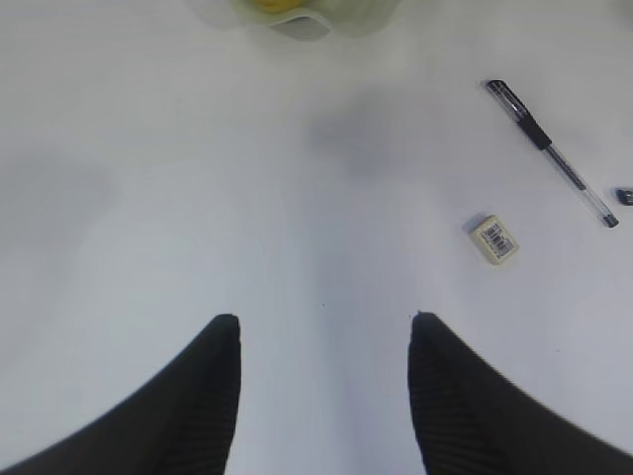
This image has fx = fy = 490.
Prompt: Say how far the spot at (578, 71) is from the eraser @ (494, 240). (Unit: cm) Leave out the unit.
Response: 16.5

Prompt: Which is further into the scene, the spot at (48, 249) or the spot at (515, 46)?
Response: spot at (515, 46)

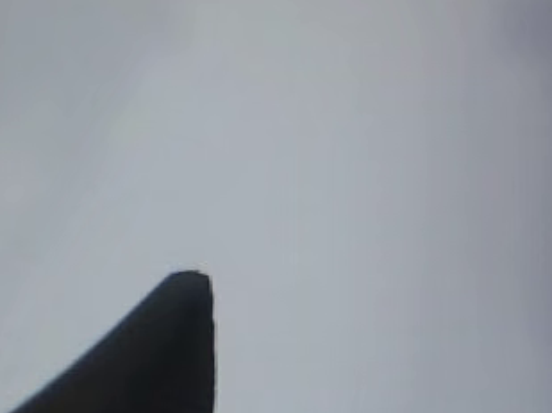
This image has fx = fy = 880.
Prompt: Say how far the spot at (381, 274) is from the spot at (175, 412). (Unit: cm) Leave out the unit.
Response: 23.0

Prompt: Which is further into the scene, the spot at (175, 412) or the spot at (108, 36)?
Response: spot at (108, 36)

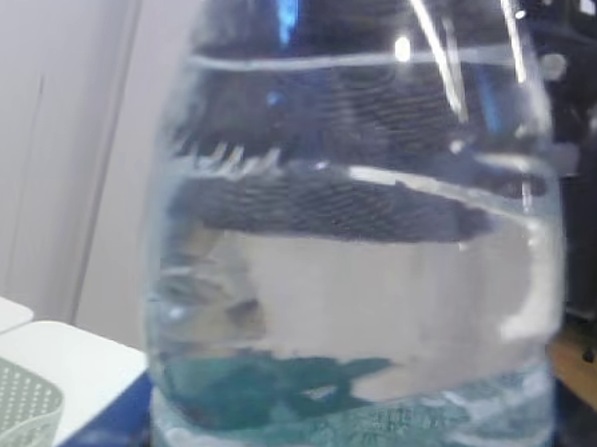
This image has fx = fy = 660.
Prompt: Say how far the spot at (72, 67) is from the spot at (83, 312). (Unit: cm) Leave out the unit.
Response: 41.6

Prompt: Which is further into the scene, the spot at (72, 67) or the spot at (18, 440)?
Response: spot at (72, 67)

